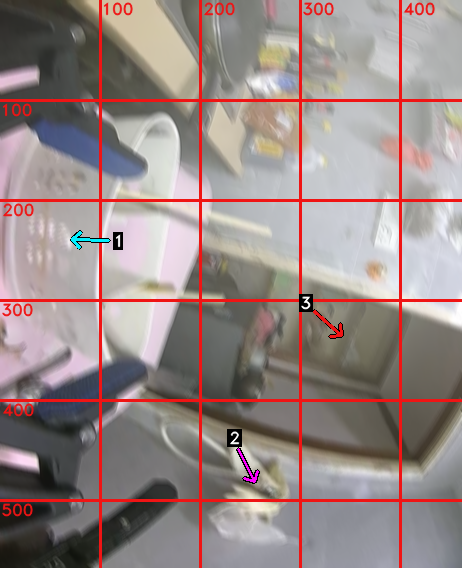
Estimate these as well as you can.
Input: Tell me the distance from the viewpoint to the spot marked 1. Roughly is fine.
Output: 14 cm
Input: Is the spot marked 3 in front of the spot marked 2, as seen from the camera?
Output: no
